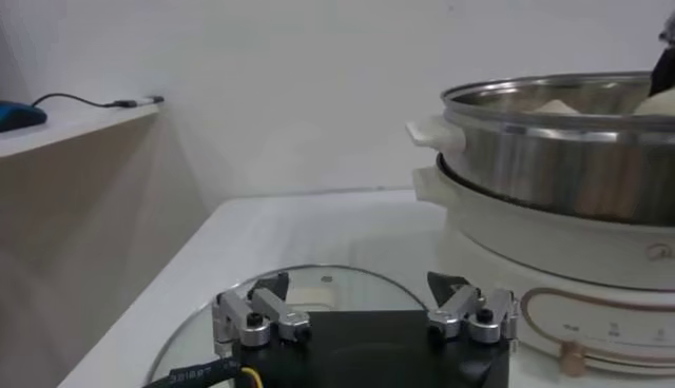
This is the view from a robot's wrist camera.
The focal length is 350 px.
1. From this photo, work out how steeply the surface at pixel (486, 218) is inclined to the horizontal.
~81 deg
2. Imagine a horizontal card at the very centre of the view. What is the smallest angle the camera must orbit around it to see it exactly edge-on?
~23 deg
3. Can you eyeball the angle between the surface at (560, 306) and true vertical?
~4 deg
